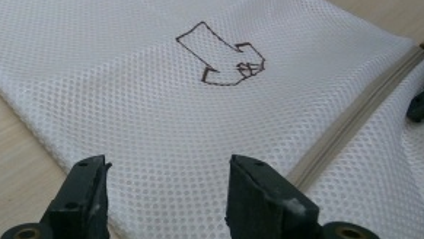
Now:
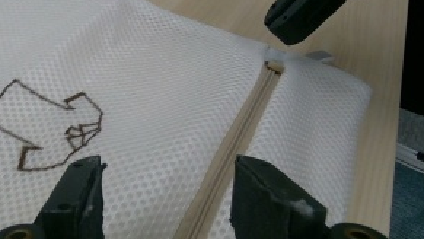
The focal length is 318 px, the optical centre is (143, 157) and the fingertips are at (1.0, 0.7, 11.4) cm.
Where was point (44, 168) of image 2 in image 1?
[220, 84]
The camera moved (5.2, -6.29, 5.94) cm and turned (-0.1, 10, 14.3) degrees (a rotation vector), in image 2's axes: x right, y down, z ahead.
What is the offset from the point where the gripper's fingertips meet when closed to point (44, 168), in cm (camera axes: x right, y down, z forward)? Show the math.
Match in image 1: (220, 84)
Lens distortion: small
Without the rotation = (220, 84) rotated by (0.1, -10, -14.3) degrees = (144, 75)
Disparity in x = 144 - 44 = 100 px
Pixels from centre = 144 - 143 = 1 px
Depth = (focal length * move right - pixels from centre * move ahead) / disparity = (318 * 5.2 - 1 * 5.94) / 100 = (1653.6 - 5.94) / 100 = 1647.66 / 100 = 16.5 cm
Right of the camera = (x - centre x) * depth / focal length = (44 - 143) * 16.5 / 318 = -5.1 cm
Down from the camera = (y - centre y) * depth / focal length = (168 - 157) * 16.5 / 318 = 0.6 cm
From the fingertips = (right, down, depth) - fingertips = (-5.1, 0.6, 16.5) - (1.0, 0.7, 11.4) = (-6.1, -0.1, 5.1) cm
If I closed now, would that point be between the fingertips? no
